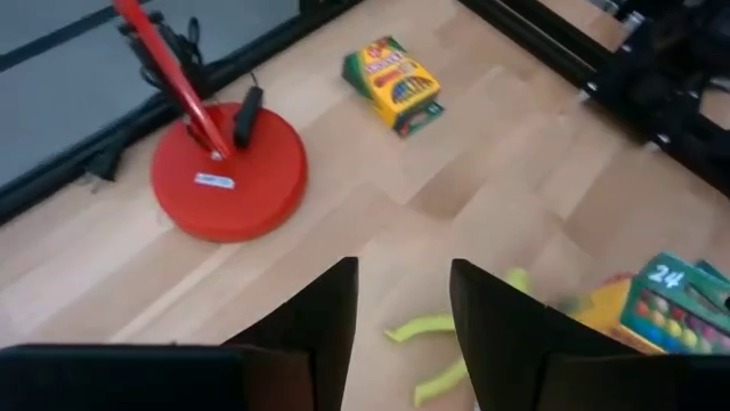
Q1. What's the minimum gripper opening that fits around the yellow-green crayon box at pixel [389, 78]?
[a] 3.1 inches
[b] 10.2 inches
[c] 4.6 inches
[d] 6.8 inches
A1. a

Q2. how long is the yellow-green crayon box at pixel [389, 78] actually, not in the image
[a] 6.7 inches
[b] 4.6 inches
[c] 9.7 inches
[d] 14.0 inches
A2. b

